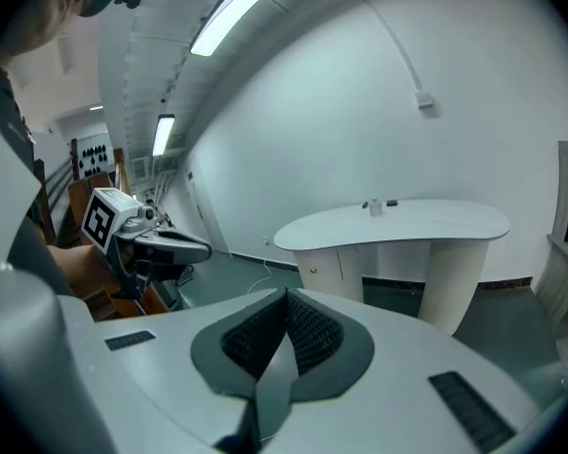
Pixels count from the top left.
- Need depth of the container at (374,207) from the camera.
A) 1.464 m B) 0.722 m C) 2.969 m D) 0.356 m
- B
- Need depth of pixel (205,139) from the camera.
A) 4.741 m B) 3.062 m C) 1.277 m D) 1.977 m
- D
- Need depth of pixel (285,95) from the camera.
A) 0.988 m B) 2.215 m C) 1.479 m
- A
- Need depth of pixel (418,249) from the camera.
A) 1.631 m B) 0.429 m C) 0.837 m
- C
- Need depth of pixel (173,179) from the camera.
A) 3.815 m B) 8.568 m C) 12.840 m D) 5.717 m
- A
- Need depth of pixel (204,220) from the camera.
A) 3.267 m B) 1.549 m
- A
